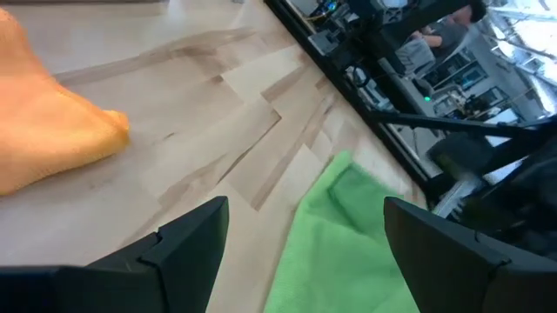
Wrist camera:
How far is the orange towel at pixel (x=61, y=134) from where the fingertips are? Round it. Reply in plain English. -> The orange towel is 0.14 m away.
What translation of the gripper, in its own frame, lands the fingertips on the cloth at pixel (x=337, y=276)? Round it. Reply in plain English. -> It needs 0.05 m to the right, 0.15 m down and 0.13 m forward.
